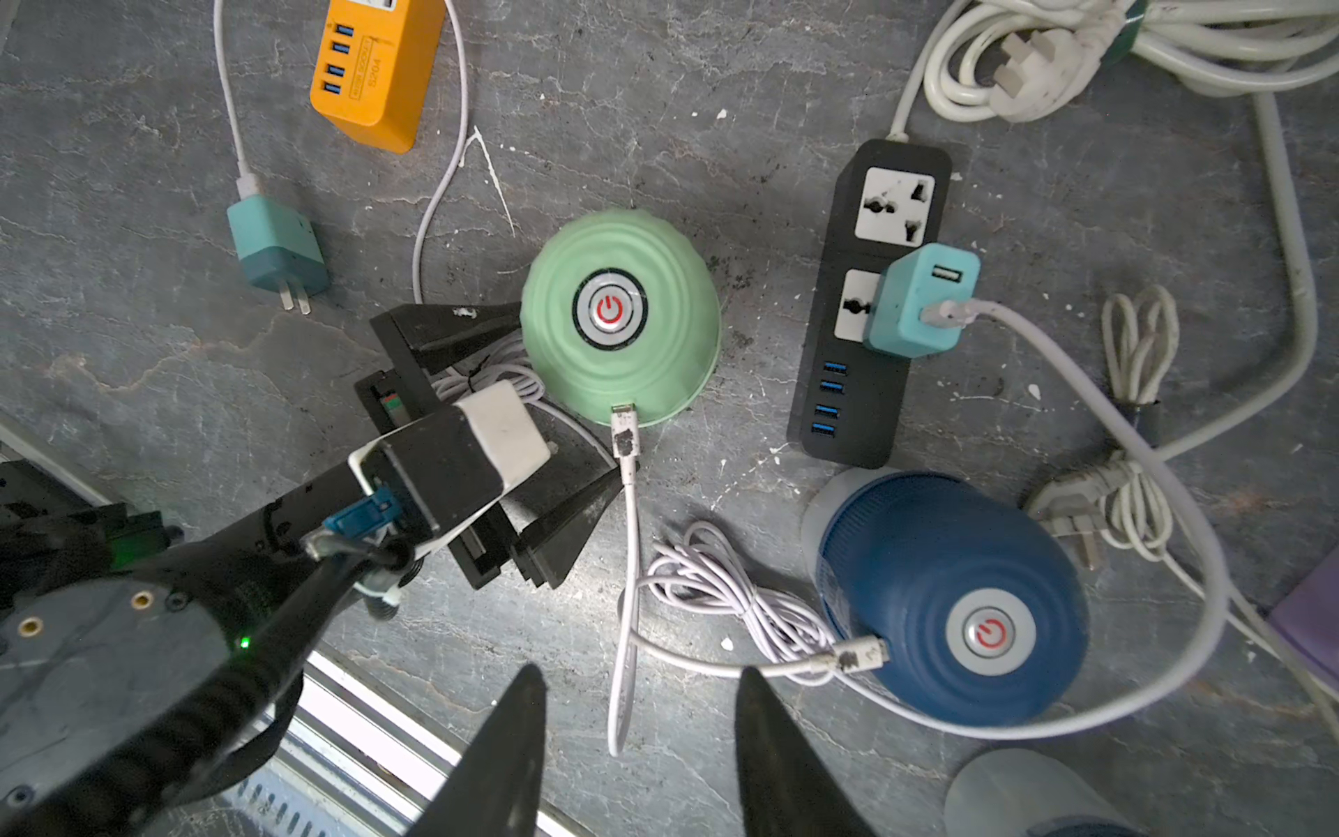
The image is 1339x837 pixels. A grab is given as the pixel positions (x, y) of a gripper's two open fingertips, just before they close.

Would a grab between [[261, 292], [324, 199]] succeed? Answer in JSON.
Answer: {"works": true}

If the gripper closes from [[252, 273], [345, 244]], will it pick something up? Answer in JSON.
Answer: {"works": true}

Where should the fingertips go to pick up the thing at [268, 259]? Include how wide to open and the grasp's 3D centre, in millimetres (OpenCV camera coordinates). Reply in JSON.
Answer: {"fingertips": [[277, 299], [331, 294]], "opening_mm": 39, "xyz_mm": [-219, -74, 302]}

